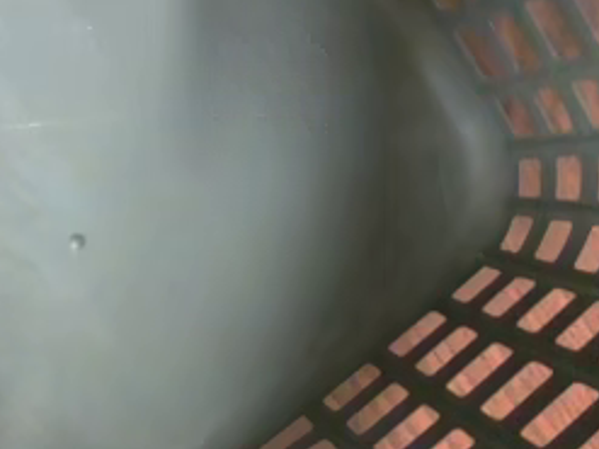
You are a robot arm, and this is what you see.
distance from camera to the spot at [115, 83] - 0.33 meters
sensor-to-spot at [306, 256] distance - 0.36 meters
Euclidean distance the spot at [476, 311] to the spot at [425, 171] - 0.07 meters
the spot at [476, 311] distance to camera - 0.35 meters
measured depth of the spot at [250, 44] - 0.35 meters
point-to-point distance the spot at [597, 285]–the spot at [115, 83] - 0.21 meters
depth reading for the spot at [597, 285] - 0.32 meters
